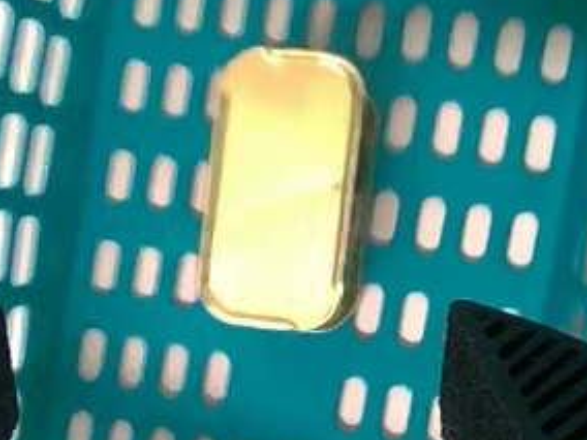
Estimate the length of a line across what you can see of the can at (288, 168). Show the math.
True size ≈ 9.7 cm
Edge pixels: (276, 330), (298, 47)
Size in the image = √((298 − 276)² + (330 − 47)²) = 284 px
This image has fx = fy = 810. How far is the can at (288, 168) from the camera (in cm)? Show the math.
Distance from the camera = focal length × true size / size in the image = 810 × 9.7 / 284 = 27.7 cm
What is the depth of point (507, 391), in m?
0.106
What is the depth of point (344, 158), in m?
0.273
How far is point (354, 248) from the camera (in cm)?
29.5
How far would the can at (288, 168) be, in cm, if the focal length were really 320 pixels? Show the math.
Distance from the camera = focal length × true size / size in the image = 320 × 9.7 / 284 = 10.9 cm
